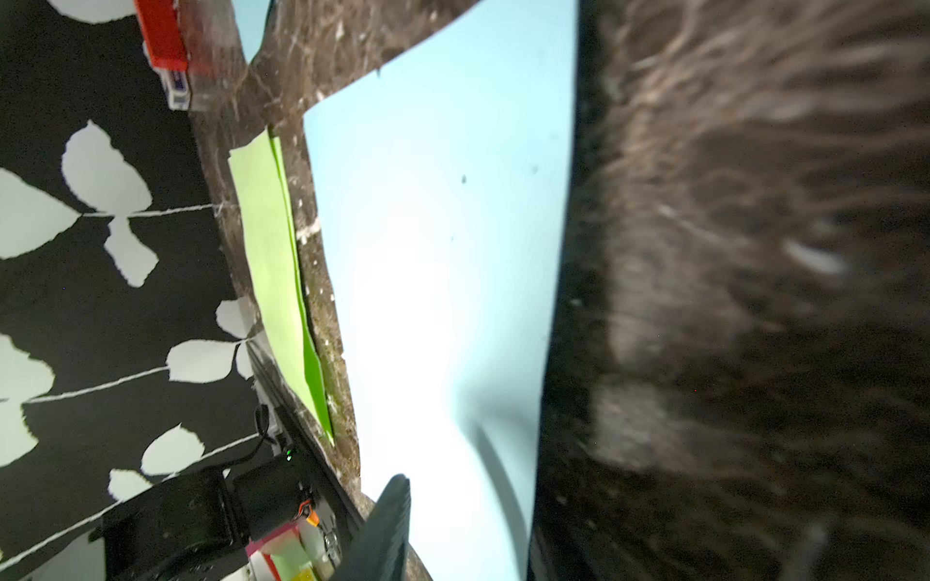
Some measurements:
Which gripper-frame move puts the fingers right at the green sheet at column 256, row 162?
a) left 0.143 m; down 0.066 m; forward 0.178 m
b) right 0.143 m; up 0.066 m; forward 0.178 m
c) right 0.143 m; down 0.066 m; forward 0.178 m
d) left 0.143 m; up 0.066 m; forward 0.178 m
d
